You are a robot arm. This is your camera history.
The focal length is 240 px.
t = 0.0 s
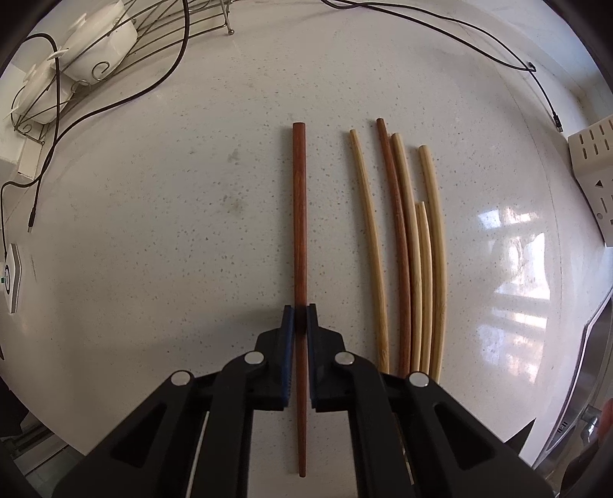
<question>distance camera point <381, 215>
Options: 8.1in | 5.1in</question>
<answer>5.1in</answer>
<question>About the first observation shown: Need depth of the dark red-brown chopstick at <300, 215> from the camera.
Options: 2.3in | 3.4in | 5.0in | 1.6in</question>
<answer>5.0in</answer>
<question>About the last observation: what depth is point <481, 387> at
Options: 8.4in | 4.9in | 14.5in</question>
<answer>4.9in</answer>
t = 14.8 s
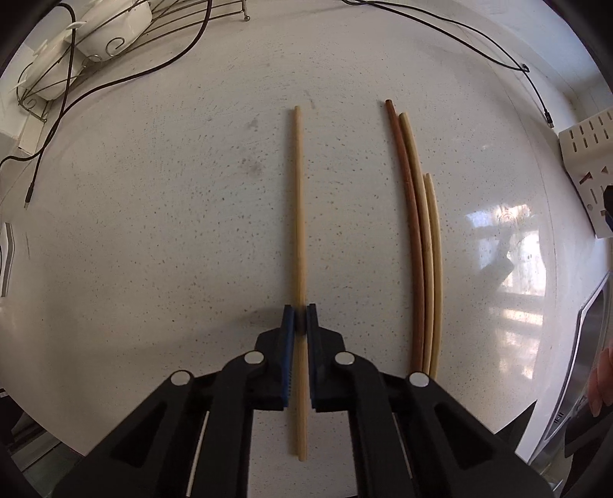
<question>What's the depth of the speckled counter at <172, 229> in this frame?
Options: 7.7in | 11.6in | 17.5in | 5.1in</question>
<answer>5.1in</answer>
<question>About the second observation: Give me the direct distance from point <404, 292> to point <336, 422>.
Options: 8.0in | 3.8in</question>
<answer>3.8in</answer>
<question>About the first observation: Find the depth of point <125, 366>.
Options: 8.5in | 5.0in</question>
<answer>5.0in</answer>
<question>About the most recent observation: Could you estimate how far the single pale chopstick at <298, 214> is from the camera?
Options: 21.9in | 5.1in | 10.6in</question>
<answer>5.1in</answer>
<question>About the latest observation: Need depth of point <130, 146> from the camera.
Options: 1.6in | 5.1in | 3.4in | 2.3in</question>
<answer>5.1in</answer>
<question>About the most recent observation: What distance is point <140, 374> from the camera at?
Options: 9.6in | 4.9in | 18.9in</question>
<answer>4.9in</answer>
